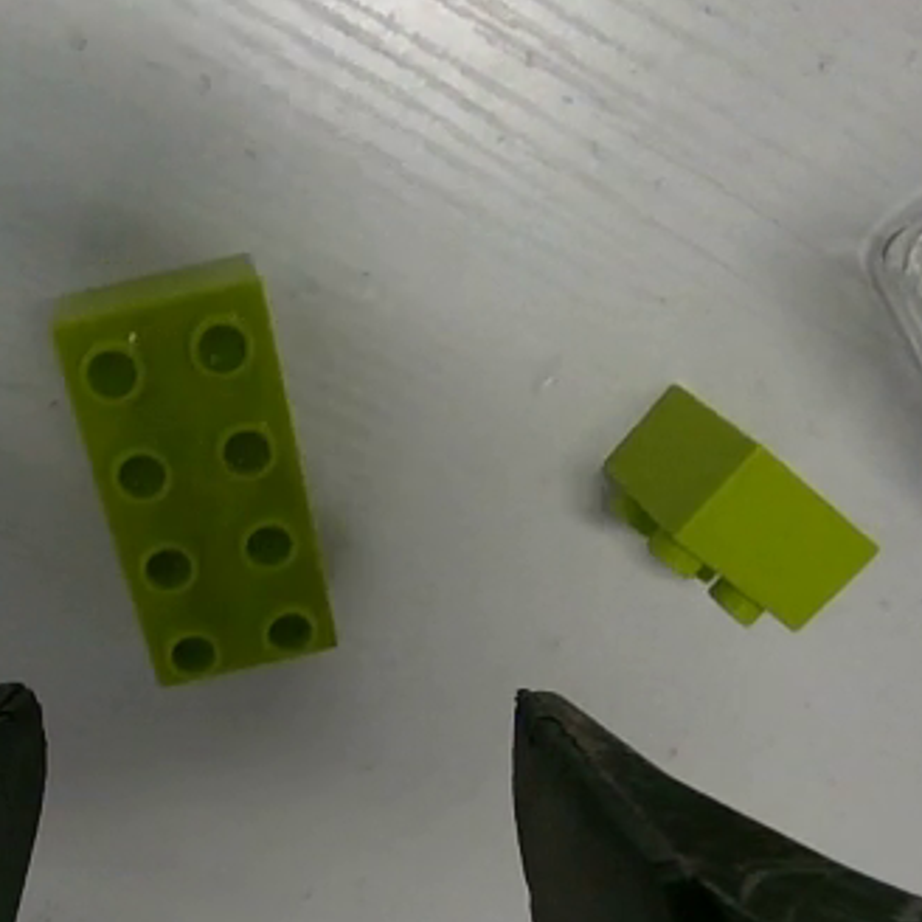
Operator: If a robot sorting these two by position mixed up its rule and ordered them right-to-left instead of left-to-right, which comes first, the small green lego seen at (735, 507) or the long lime green lego seen at (198, 468)?
Robot: the small green lego
Operator: If the small green lego seen at (735, 507) were moved to the other side of the long lime green lego seen at (198, 468), which way would it travel in the picture, right or left?
Robot: left
